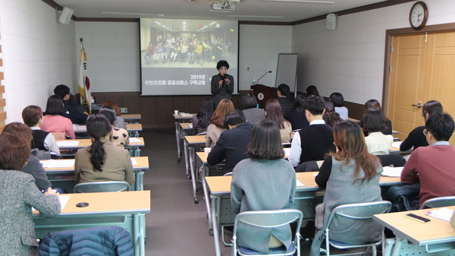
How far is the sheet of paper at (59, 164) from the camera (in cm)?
359.8
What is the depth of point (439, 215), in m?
2.46
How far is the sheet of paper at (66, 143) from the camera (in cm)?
446.1
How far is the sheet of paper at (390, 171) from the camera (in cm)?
328.5
